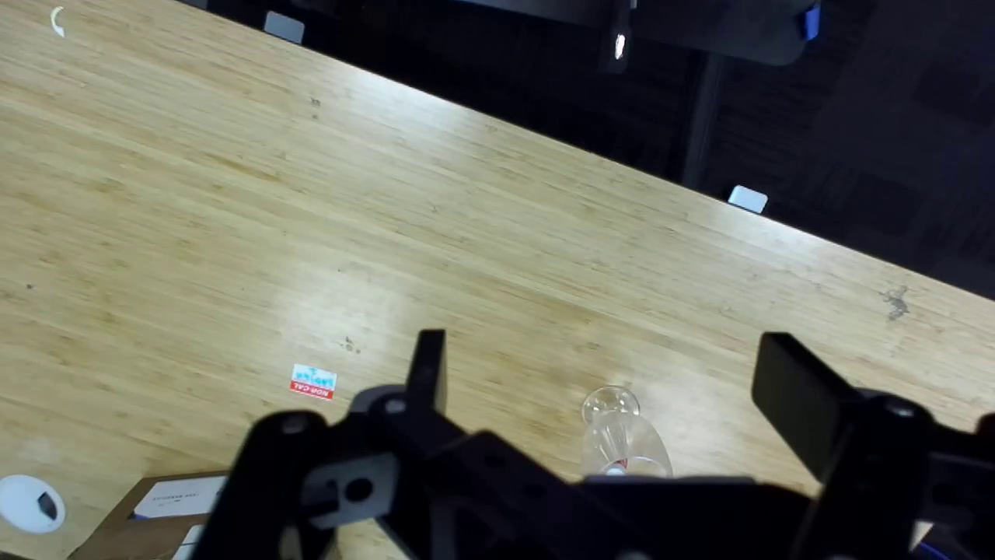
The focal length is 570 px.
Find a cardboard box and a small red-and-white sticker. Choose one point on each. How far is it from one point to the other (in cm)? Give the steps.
Cardboard box: at (150, 527), depth ~ 62.2 cm
Small red-and-white sticker: at (312, 382), depth ~ 67.2 cm
Gap in the image plane ~ 21.9 cm
Depth gap = 67.2 - 62.2 = 5.0 cm
Total distance = sqrt(gap in the image plane**2 + depth gap**2) = sqrt(21.9**2 + 5.0**2) = 22.5 cm
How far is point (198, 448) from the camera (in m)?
0.714
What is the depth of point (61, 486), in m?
0.744
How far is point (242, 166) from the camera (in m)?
0.582
